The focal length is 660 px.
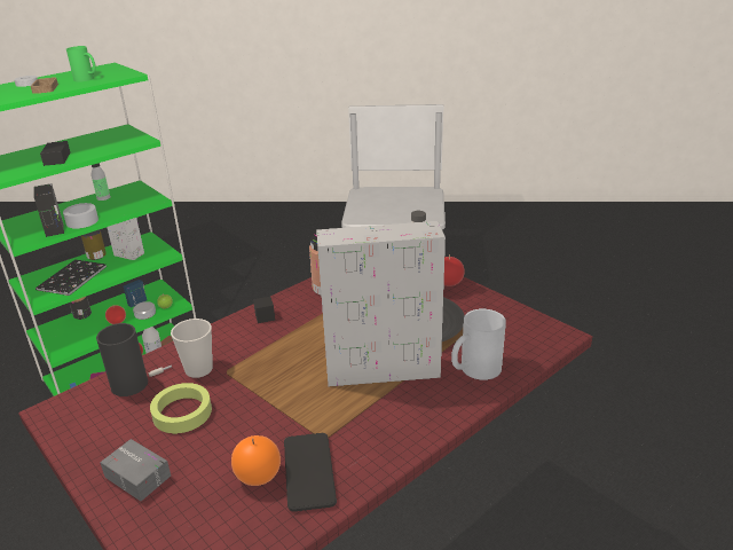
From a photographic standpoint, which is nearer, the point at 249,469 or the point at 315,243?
the point at 249,469

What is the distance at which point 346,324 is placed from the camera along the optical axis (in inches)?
43.50

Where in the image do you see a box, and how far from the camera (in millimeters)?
(381, 301), 1089 millimeters

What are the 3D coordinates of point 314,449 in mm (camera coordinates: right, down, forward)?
(-81, 272, 1025)

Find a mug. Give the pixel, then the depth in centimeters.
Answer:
[123,359], 112.3 centimeters

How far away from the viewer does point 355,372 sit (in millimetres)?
1158

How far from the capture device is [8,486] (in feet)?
7.186

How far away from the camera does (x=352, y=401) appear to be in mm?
1132

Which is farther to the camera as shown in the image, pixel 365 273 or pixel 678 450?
pixel 678 450

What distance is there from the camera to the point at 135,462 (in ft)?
3.210

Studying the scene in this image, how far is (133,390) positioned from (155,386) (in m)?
0.039

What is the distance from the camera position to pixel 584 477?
2.183 m

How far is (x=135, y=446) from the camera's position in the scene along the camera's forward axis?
1007mm

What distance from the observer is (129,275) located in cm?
243.9

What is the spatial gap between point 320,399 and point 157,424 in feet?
0.901

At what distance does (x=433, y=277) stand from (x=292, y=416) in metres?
0.330

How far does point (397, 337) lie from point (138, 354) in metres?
0.457

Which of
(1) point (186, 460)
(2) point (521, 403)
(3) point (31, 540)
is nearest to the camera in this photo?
(1) point (186, 460)

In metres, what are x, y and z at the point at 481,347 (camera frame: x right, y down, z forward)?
(0.197, 0.125, 1.144)
